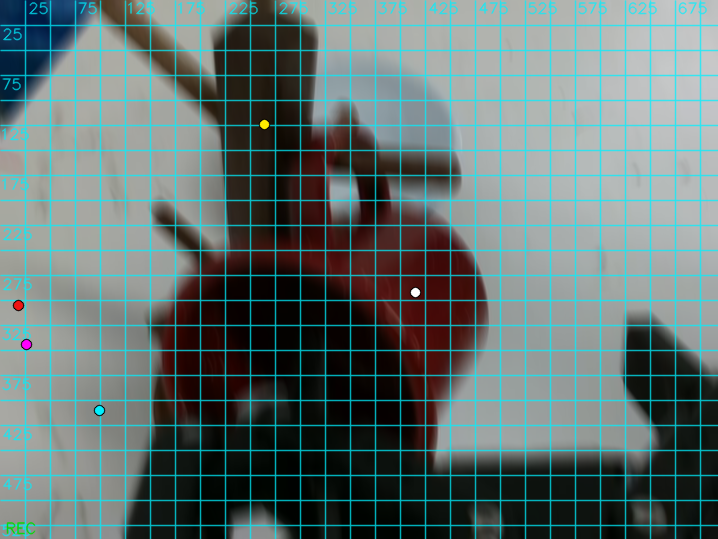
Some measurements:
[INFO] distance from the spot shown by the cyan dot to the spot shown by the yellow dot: 310 mm
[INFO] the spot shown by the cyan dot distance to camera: 447 mm
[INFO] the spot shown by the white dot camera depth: 217 mm
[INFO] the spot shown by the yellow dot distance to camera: 206 mm
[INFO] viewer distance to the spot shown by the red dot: 471 mm
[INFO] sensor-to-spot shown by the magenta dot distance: 459 mm
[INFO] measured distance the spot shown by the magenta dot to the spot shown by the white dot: 344 mm
